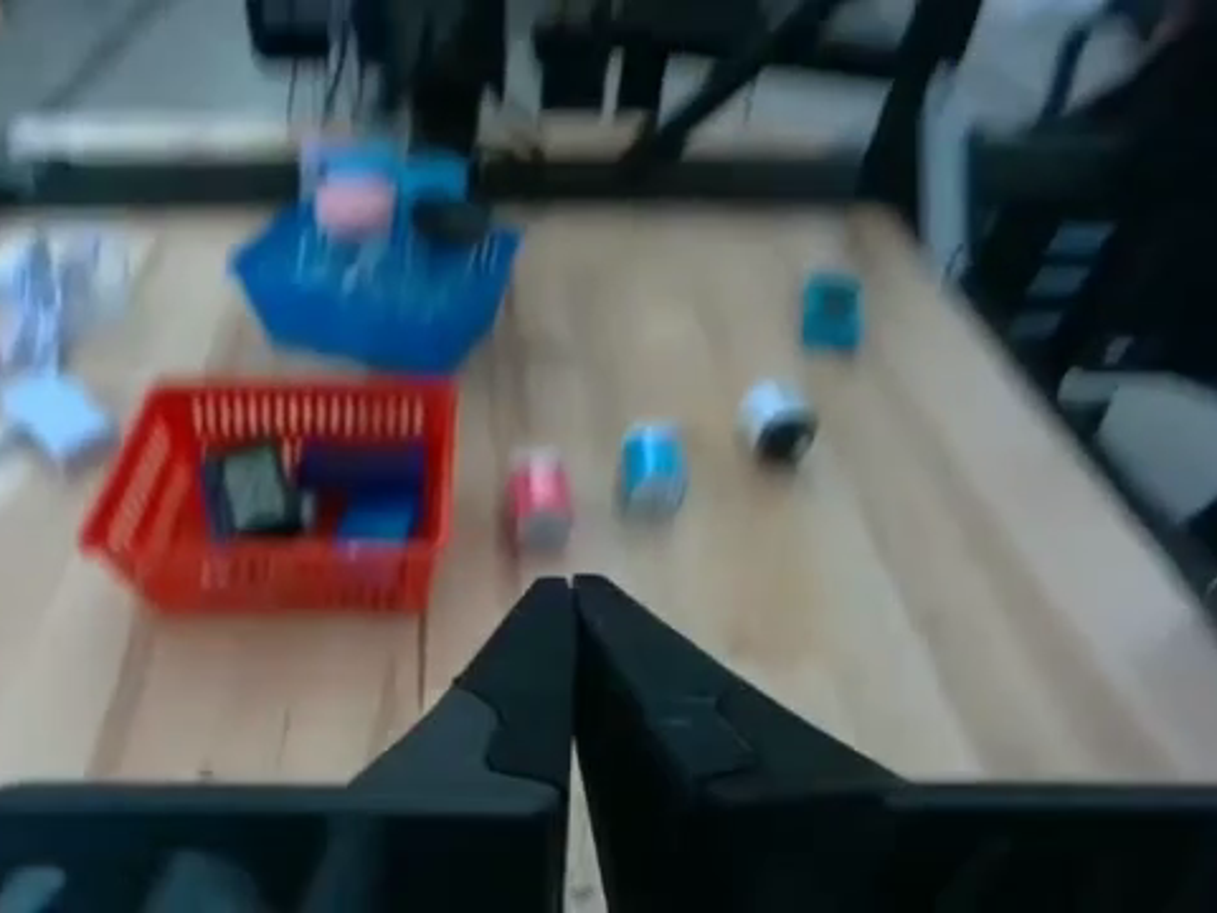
From the image, the width of the white plug block at (51, 409) is estimated at 41 millimeters.
From where the picture was taken, the white plug block at (51, 409) is about 453 millimeters away.
